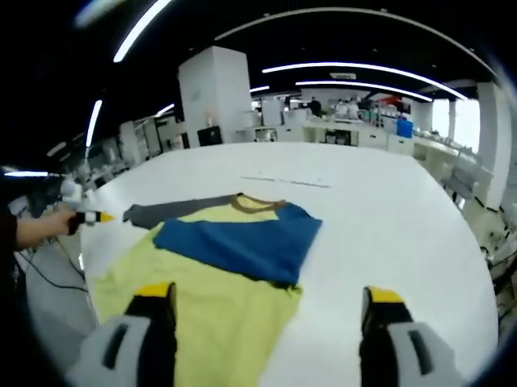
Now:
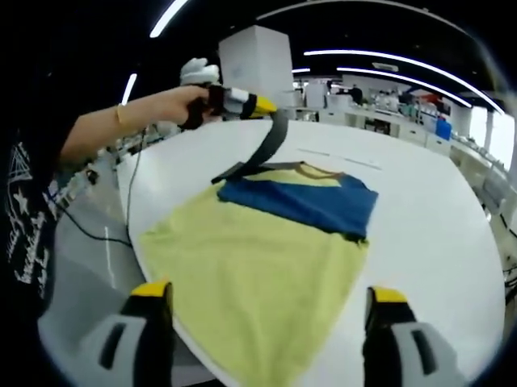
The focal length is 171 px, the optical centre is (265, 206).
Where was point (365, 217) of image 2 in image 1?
[300, 256]
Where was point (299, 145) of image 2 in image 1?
[243, 172]
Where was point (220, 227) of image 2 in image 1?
[154, 278]
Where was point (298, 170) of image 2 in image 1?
[234, 204]
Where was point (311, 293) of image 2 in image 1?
[232, 350]
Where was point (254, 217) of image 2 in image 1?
[182, 266]
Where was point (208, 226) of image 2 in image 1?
[144, 277]
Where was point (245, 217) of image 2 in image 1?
[174, 266]
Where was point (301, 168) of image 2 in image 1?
[238, 202]
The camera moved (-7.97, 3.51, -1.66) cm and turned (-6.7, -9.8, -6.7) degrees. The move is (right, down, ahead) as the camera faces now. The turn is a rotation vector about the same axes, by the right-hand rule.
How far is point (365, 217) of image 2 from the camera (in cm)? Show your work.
In image 1: (300, 256)
Lens distortion: too large to triangulate
Depth by eye ≈ 24.8 cm
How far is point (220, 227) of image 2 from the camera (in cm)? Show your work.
In image 1: (154, 278)
Lens distortion: too large to triangulate
Depth by eye ≈ 27.8 cm
